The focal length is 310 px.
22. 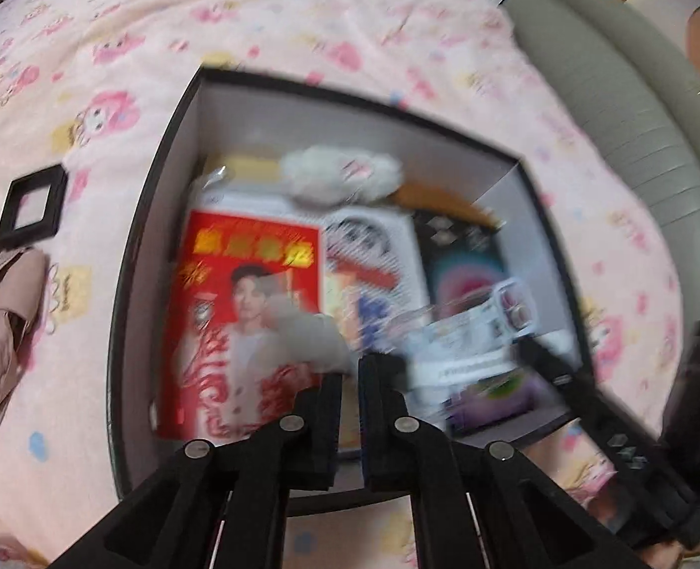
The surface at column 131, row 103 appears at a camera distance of two hundred twenty-five millimetres.
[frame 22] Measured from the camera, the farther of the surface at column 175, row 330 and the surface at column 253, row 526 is the surface at column 175, row 330.
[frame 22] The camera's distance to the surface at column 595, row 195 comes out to three hundred seventy-four millimetres.
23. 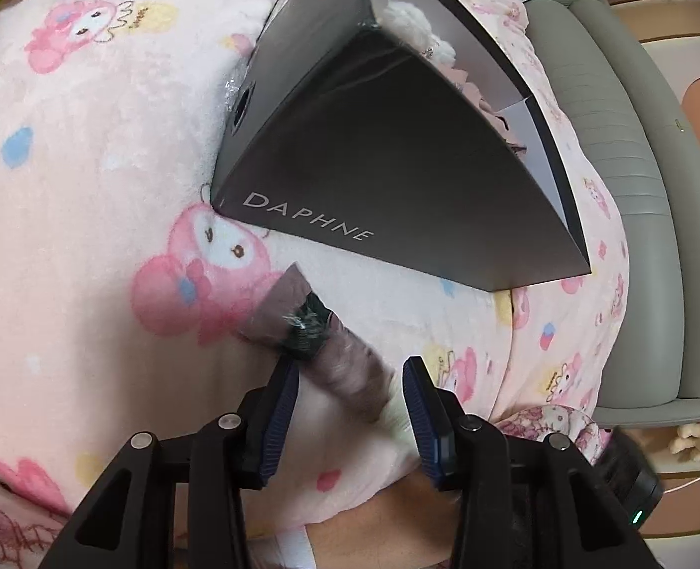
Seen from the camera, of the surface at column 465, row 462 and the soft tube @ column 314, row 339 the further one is the soft tube @ column 314, row 339.
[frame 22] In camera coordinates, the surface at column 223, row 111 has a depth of one hundred ninety-two millimetres.
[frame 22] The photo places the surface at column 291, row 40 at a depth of three hundred forty-five millimetres.
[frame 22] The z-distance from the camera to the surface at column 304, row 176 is two hundred thirteen millimetres.
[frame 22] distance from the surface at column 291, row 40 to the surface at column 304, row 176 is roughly three hundred seventeen millimetres
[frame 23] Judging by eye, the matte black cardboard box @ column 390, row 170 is one hundred four millimetres from the camera.
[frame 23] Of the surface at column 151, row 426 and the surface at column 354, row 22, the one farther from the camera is the surface at column 151, row 426.
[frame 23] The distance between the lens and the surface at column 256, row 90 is ninety-nine millimetres.
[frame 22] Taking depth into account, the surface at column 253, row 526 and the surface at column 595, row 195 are five hundred seventy-six millimetres apart.
